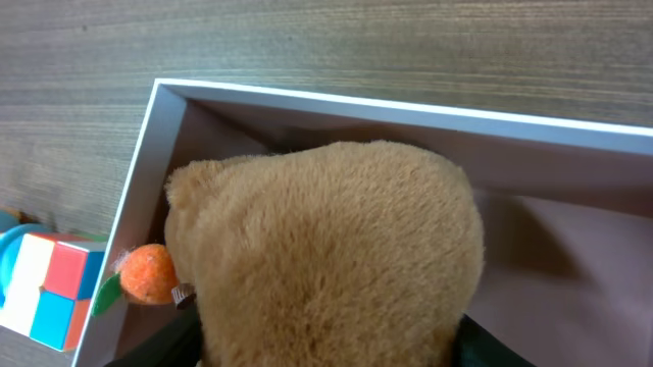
what correction lines the end effector up with the brown plush? horizontal and vertical 0 mm to the right, then 32 mm up
